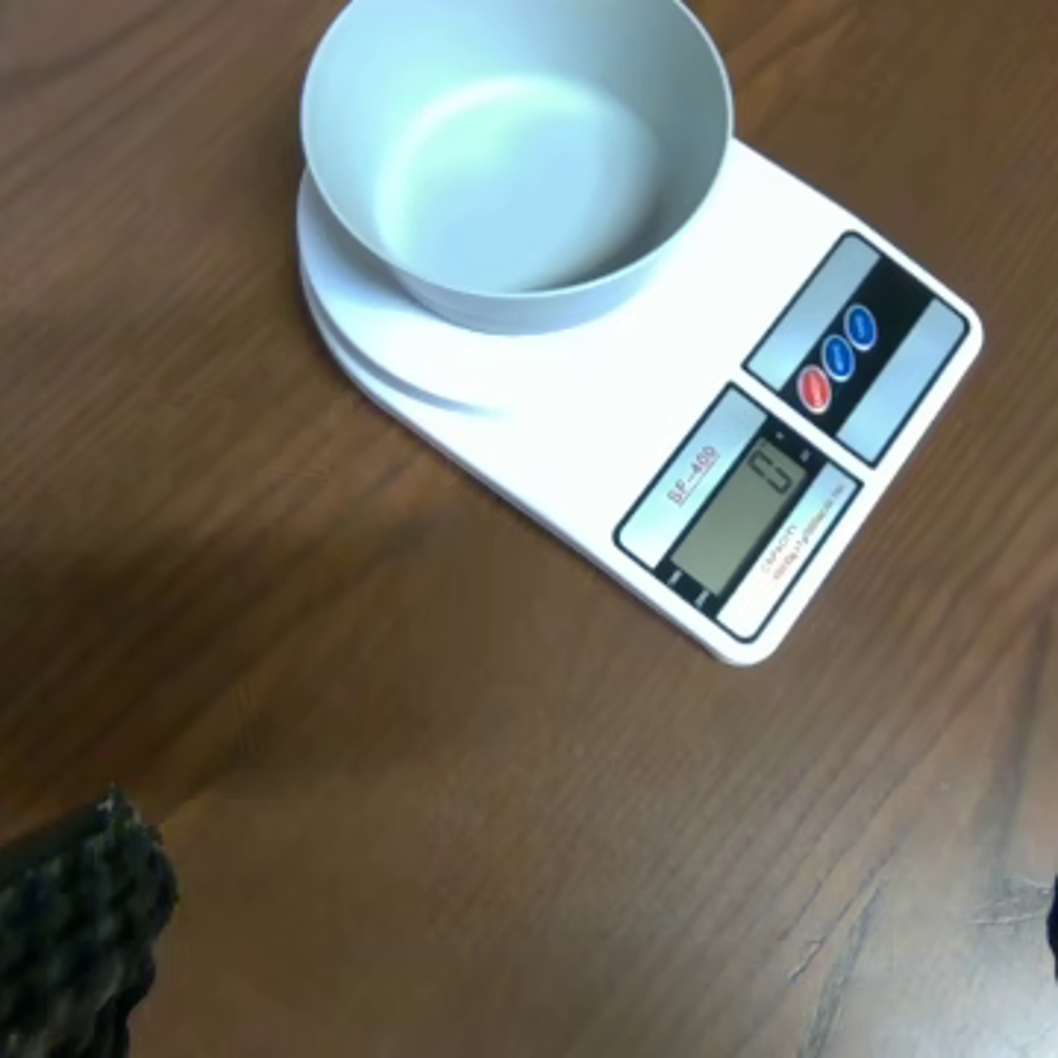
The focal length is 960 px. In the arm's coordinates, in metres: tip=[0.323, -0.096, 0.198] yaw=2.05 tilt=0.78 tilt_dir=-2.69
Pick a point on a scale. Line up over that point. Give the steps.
Scale: at (692, 430)
Spot straight below the gripper: (591, 850)
Error right in the image: about 0.030 m
Error up in the image: about 0.129 m
Image right, in the arm's axes = (cos(yaw), sin(yaw)) = (cos(2.05), sin(2.05)) = (-0.461, 0.887)
Image up, in the arm's axes = (-sin(yaw), cos(yaw)) = (-0.887, -0.461)
Move = error right * image right + error up * image up = 0.030 * (-0.461, 0.887) + 0.129 * (-0.887, -0.461) = (-0.128, -0.033) m
Target = tip + move = (0.323, -0.096) + (-0.128, -0.033) = (0.195, -0.129) m
Distance to move = sqrt((-0.128)^2 + (-0.033)^2) = 0.132 m
Lined up before moving (within 0.02 m)? 0.132 >= 0.02, so no
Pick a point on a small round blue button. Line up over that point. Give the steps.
Small round blue button: at (862, 327)
Spot straight below the gripper: (591, 850)
Error right in the image: about 0.089 m
Error up in the image: about 0.169 m
Image right, in the arm's axes = (cos(yaw), sin(yaw)) = (cos(2.05), sin(2.05)) = (-0.461, 0.887)
Image up, in the arm's axes = (-sin(yaw), cos(yaw)) = (-0.887, -0.461)
Move = error right * image right + error up * image up = 0.089 * (-0.461, 0.887) + 0.169 * (-0.887, -0.461) = (-0.191, 0.001) m
Target = tip + move = (0.323, -0.096) + (-0.191, 0.001) = (0.132, -0.095) m
Distance to move = sqrt((-0.191)^2 + 0.001^2) = 0.191 m
Lined up before moving (within 0.02 m)? 0.191 >= 0.02, so no
